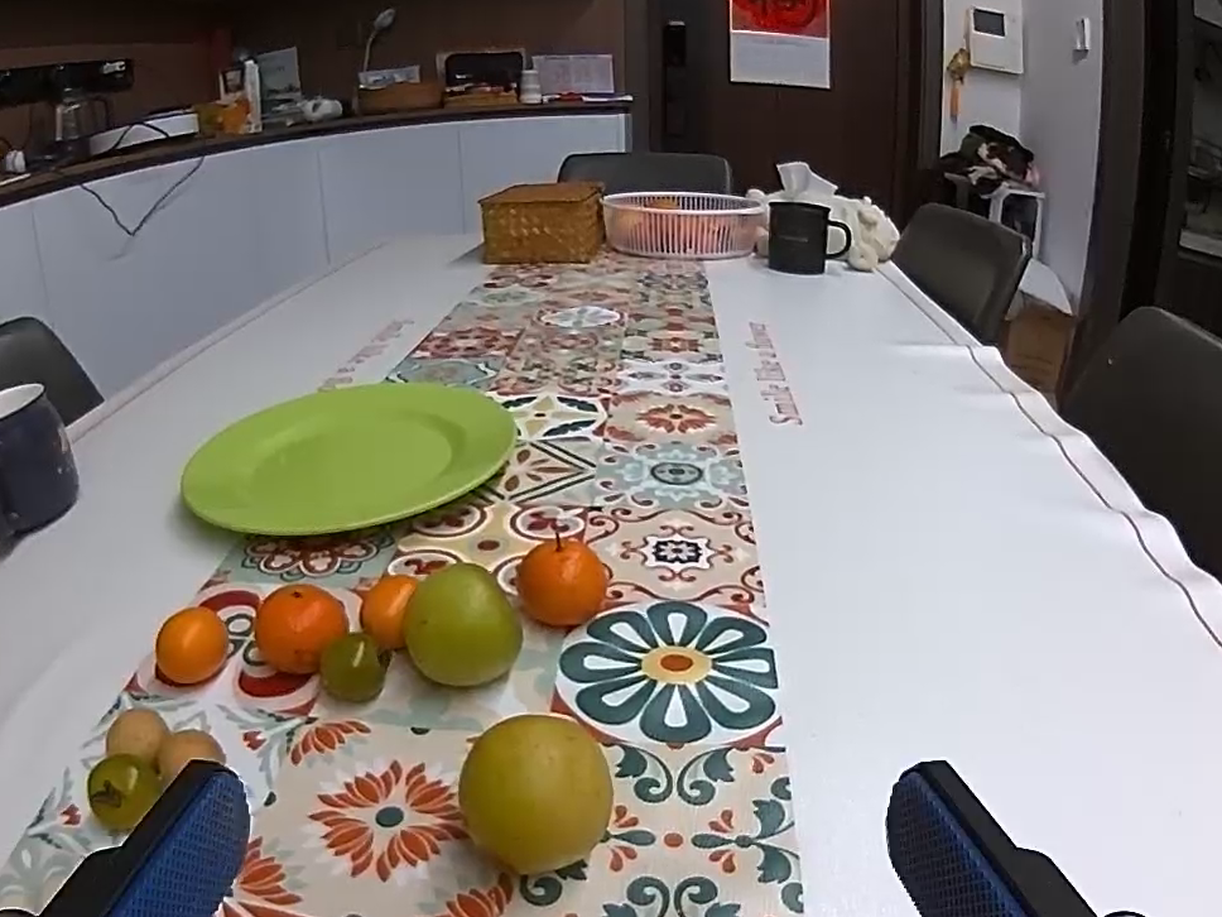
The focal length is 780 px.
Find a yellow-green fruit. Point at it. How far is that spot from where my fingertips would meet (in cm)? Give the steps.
Where the fingertips would meet: at (574, 748), depth ≈ 12.9 cm
Yellow-green fruit: at (532, 783), depth ≈ 21.9 cm
Forward = object depth - fingertip depth = 21.9 - 12.9 = 9.0 cm
Right of the fingertips ≈ -1.2 cm
Down from the fingertips ≈ 3.6 cm
Total distance = sqrt(forward^2 + right^2 + down^2) = sqrt(9.0^2 + (-1.2)^2 + 3.6^2) = 9.8 cm
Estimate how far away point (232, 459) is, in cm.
48.9
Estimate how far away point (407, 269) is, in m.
1.082
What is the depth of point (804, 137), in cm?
223.9
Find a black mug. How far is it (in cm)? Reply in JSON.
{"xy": [798, 231], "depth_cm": 97.4}
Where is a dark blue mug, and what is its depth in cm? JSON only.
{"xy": [13, 454], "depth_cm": 41.5}
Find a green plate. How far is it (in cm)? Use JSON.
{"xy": [342, 459], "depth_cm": 50.2}
